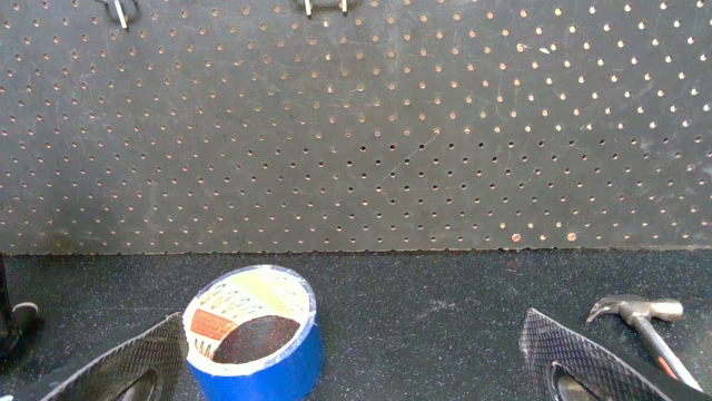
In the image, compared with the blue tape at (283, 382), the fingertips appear higher.
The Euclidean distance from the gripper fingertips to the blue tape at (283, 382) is 14.6 cm.
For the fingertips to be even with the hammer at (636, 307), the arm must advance 12.8 cm.
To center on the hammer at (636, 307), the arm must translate right.
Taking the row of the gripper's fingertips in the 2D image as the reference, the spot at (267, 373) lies below it.
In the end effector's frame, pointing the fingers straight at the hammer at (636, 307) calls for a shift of 20.5 cm right and 11.9 cm down.
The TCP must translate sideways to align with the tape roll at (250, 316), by 8.6 cm left.
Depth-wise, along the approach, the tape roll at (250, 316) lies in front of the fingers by 14.1 cm.
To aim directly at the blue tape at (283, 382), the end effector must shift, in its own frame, down.
